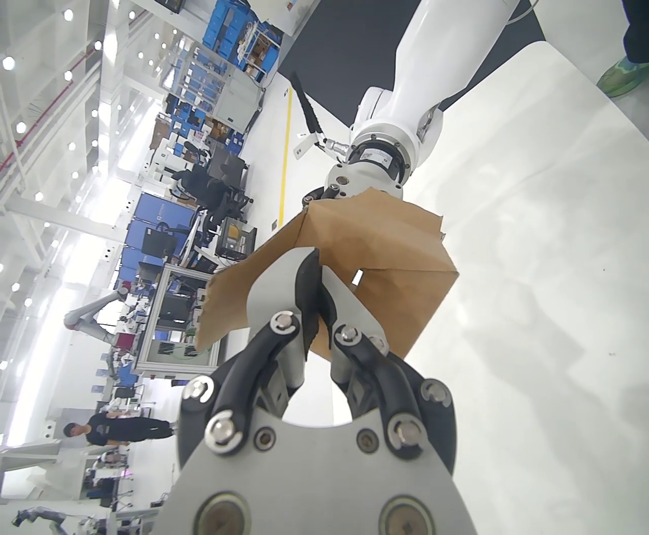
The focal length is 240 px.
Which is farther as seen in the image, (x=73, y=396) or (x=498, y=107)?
(x=73, y=396)

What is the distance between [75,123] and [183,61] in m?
3.659

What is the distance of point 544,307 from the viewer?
29.0cm

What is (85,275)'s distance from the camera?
6.042m

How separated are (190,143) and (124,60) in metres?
4.096

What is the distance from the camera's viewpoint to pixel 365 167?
233 millimetres

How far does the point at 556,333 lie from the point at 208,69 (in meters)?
6.816

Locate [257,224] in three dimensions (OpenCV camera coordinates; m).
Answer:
(-0.801, -0.629, 3.284)

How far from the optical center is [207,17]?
4.939 m

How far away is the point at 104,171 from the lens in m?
6.381

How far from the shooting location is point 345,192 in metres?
0.220

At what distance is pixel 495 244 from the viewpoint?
357 mm

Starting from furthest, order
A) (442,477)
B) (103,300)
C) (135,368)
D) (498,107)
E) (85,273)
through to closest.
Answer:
(85,273) > (103,300) > (135,368) > (498,107) > (442,477)

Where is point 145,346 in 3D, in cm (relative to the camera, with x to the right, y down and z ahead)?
(-178.9, 79.4, 246.7)

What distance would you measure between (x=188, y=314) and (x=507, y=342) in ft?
11.818

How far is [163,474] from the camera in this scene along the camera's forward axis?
12.235ft

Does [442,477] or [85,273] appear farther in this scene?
[85,273]

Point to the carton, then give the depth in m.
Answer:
(390, 253), 0.132 m
